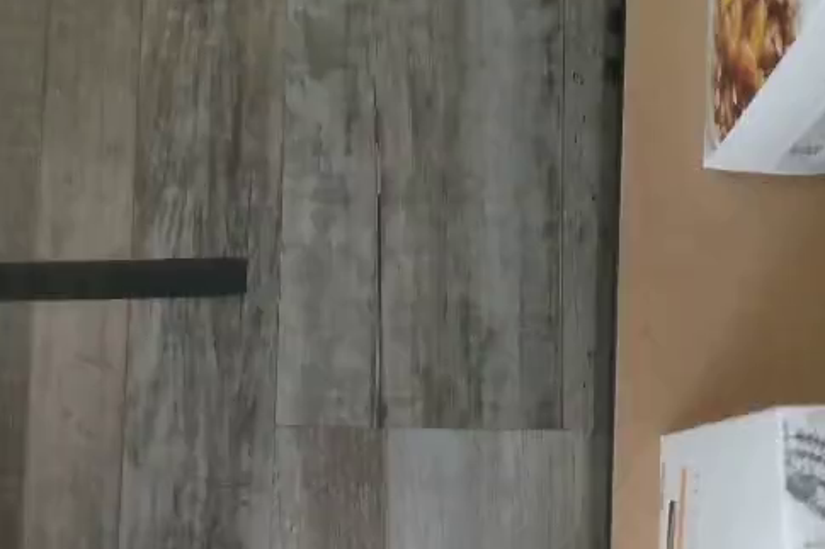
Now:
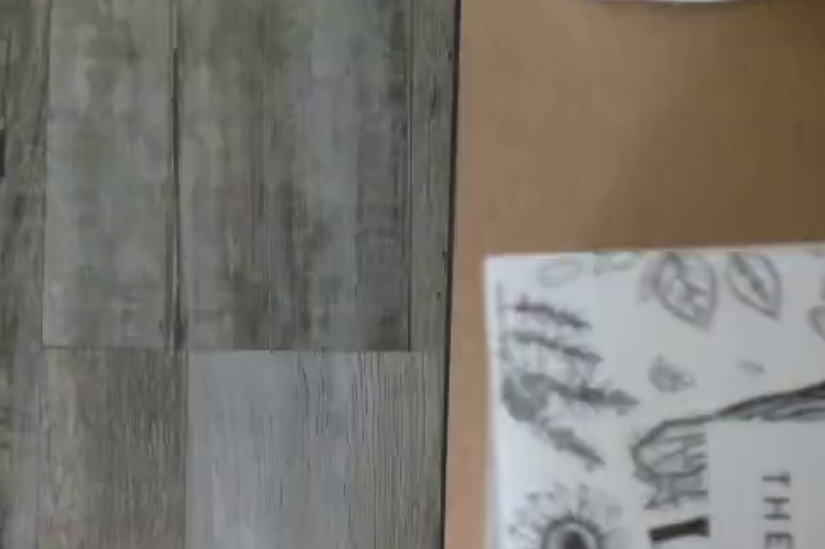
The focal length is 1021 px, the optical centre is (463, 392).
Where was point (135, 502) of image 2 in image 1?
out of view
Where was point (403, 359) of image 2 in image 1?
[558, 437]
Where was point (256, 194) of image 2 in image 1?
[441, 307]
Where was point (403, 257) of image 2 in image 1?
[556, 356]
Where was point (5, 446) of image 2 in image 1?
[245, 504]
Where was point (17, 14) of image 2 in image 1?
[257, 168]
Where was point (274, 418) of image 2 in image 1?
[455, 483]
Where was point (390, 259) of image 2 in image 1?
[546, 357]
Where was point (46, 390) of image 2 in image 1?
[278, 460]
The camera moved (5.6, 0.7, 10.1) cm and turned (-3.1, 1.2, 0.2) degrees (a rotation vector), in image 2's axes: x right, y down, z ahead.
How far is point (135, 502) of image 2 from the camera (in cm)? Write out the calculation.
Same point in image 1: out of view, so can't triangulate
Depth: about 37.6 cm
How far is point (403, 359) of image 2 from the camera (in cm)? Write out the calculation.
Same point in image 1: (558, 437)
Lens distortion: small
With the camera's turn undone = (558, 437) rotated by (3.1, -1.2, -0.2) degrees = (536, 381)
Shift in x = 536 - 403 = 133 px
Pixels from centre = 536 - 463 = 73 px
Depth = (focal length * move right - pixels from centre * move ahead) / shift = (1021 * 5.6 - 73 * 10.1) / 133 = (5717.6 - 737.3) / 133 = 4980.3 / 133 = 37.4 cm
